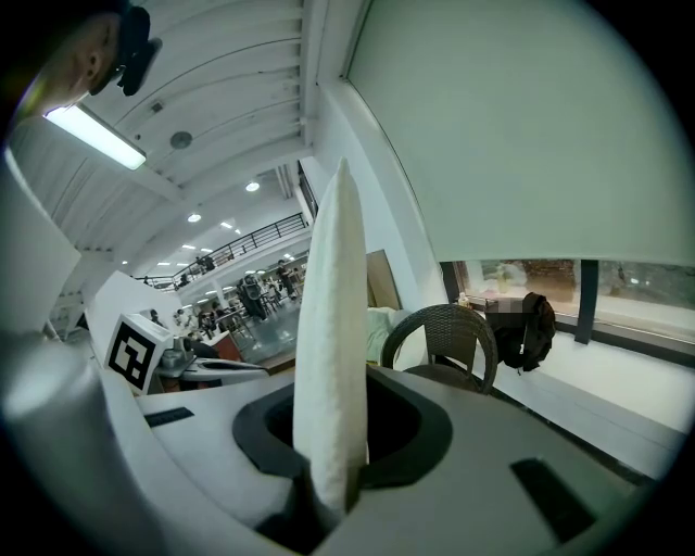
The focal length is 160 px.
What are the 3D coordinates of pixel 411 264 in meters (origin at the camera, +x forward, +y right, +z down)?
(1.100, 0.437, -0.123)

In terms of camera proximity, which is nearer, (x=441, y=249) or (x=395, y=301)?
(x=441, y=249)

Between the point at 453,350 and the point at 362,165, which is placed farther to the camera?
the point at 362,165

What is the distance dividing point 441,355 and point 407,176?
117.7 centimetres

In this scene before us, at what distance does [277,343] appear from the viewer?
2356mm

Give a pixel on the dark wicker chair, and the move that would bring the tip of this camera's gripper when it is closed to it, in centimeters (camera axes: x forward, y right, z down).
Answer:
[445, 325], offset (60.6, 47.7, 15.6)

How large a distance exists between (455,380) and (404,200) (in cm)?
114.6

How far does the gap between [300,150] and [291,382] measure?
8.756 feet

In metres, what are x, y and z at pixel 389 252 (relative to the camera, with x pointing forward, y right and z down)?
(1.342, 0.342, -0.248)

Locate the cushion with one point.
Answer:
[332,349]

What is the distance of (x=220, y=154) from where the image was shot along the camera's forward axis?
1.433 metres

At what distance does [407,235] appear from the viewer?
1.084 m

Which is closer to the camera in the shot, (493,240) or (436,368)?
(493,240)

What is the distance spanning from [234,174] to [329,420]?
268.5 cm

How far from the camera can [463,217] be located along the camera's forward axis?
0.759 meters

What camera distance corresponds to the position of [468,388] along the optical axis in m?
0.556

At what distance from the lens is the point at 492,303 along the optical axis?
2.154 ft

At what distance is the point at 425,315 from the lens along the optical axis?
797mm

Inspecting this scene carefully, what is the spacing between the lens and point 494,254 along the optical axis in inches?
25.72
